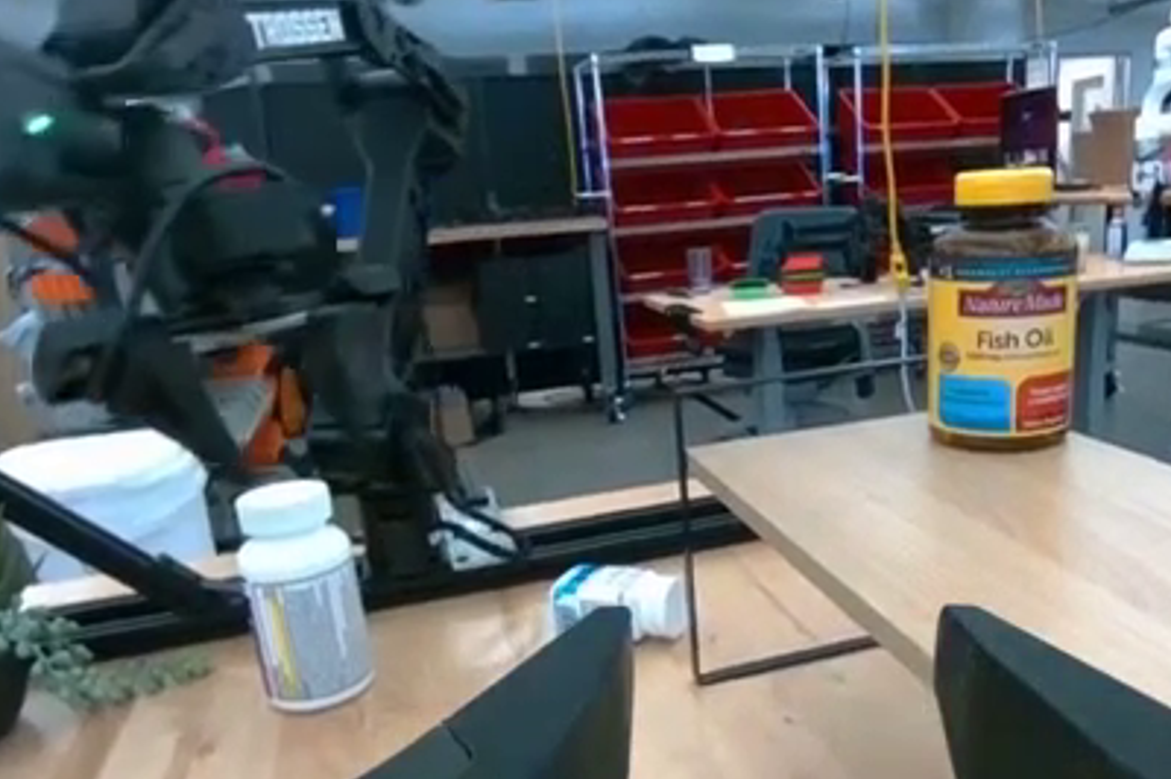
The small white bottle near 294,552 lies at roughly 0.537 metres from the camera.
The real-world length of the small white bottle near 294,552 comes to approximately 0.138 metres.
